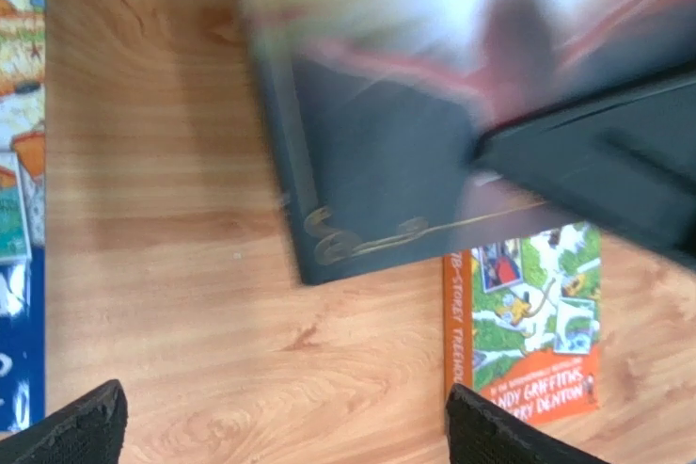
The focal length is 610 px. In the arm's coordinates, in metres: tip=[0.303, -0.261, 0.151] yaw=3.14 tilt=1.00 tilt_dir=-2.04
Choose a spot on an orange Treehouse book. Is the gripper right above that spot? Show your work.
Orange Treehouse book: pixel (523, 282)
Spot straight below the gripper: (97, 357)
Error right in the picture ≈ 0.264 m
Error up in the picture ≈ 0.039 m
Picture right, in the arm's axes = (cos(yaw), sin(yaw)) = (cos(3.14), sin(3.14)) = (-1.000, 0.002)
Picture up, in the arm's axes = (-sin(yaw), cos(yaw)) = (-0.002, -1.000)
Move = error right × picture right + error up × picture up = 0.264 × (-1.000, 0.002) + 0.039 × (-0.002, -1.000) = (-0.264, -0.038) m
Target = tip + move = (0.303, -0.261) + (-0.264, -0.038) = (0.039, -0.299) m
Length of the move = √((-0.264)² + (-0.038)²) = 0.267 m
Lined up (within 0.02 m)? 0.267 ≥ 0.02, so no
